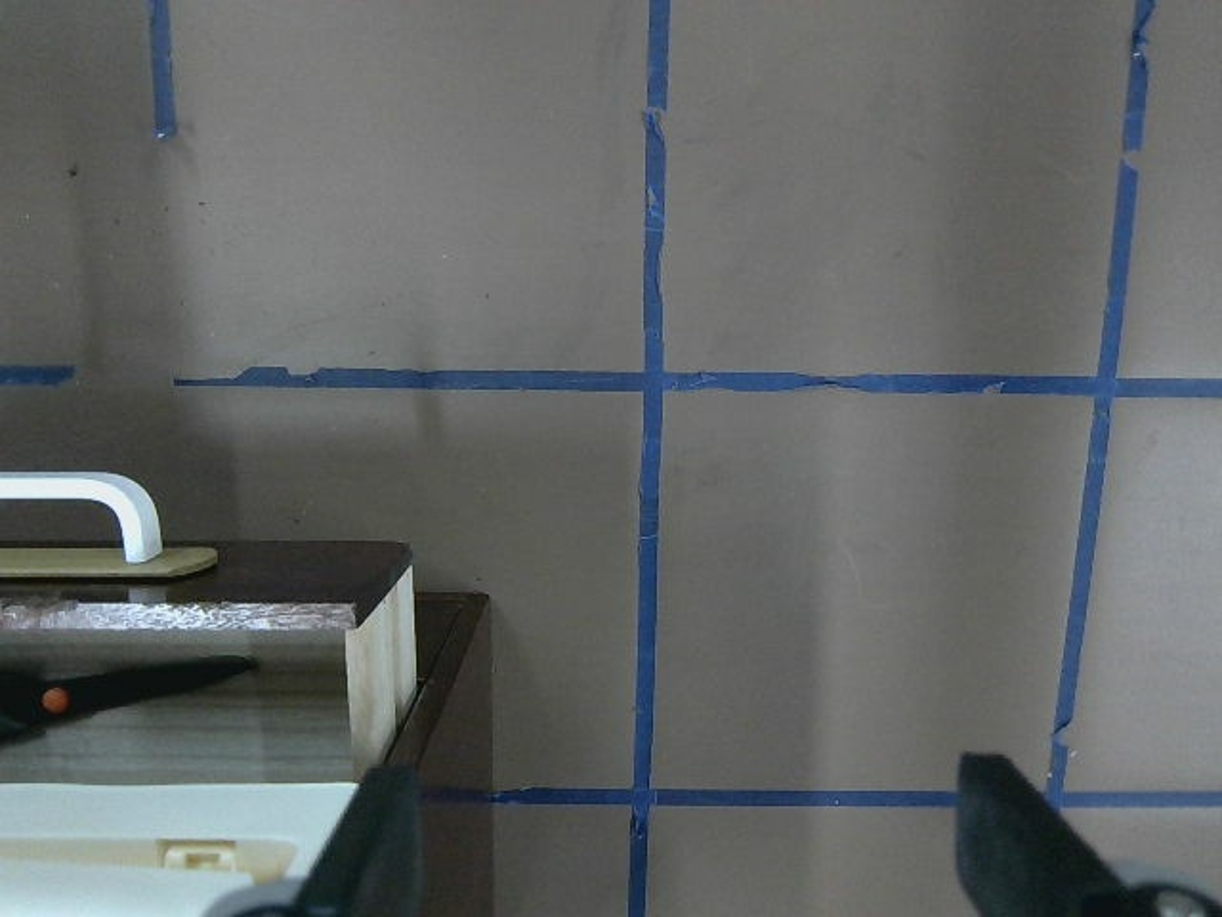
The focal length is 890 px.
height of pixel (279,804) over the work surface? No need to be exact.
approx. 0.22 m
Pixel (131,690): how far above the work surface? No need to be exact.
approx. 0.13 m
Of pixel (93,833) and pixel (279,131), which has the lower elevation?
pixel (279,131)
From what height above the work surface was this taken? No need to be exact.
approx. 0.46 m
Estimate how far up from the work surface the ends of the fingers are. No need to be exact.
approx. 0.32 m
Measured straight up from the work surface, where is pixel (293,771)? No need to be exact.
approx. 0.13 m
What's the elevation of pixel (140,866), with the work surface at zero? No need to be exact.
approx. 0.24 m
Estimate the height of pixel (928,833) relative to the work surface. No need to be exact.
approx. 0.00 m
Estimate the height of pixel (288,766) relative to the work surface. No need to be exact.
approx. 0.13 m
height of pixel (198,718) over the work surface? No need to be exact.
approx. 0.13 m
